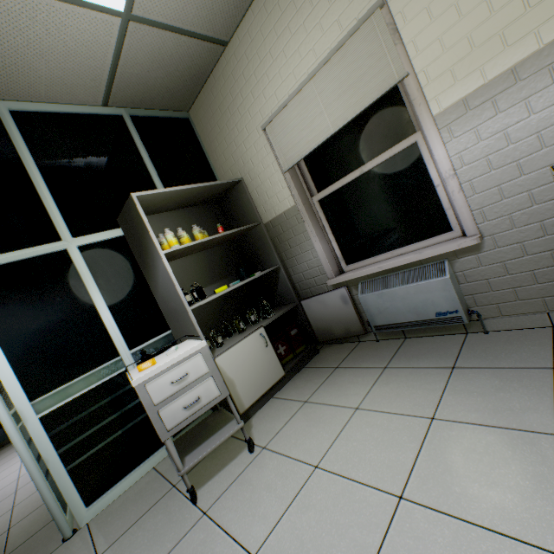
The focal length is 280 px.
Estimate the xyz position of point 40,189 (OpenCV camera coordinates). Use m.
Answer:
(-1.98, -0.73, 2.32)

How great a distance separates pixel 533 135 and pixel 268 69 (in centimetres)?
214

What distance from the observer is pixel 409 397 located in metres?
1.79

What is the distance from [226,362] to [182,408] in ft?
2.06

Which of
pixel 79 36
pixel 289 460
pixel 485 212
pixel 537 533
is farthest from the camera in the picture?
pixel 79 36

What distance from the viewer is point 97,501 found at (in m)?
2.08

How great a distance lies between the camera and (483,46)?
5.29 ft

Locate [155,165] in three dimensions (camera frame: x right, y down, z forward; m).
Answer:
(-1.34, -1.23, 3.06)

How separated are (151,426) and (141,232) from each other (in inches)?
66.7

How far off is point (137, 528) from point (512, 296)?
2915 millimetres

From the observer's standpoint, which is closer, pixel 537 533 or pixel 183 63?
pixel 537 533

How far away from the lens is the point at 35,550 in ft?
6.49

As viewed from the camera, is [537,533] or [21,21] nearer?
[537,533]

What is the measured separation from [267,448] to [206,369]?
2.30 ft

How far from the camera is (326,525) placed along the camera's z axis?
124 centimetres

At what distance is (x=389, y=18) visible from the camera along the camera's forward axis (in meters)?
1.84

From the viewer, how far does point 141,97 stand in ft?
9.52

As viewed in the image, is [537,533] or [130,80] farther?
[130,80]

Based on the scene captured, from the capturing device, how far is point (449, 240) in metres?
2.17

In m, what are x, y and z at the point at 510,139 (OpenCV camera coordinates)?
(1.41, -0.83, 1.67)

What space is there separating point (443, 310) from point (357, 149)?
1.54 metres

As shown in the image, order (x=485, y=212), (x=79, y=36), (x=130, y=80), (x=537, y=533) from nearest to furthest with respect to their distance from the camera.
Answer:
1. (x=537, y=533)
2. (x=485, y=212)
3. (x=79, y=36)
4. (x=130, y=80)

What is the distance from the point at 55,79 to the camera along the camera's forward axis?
231 cm
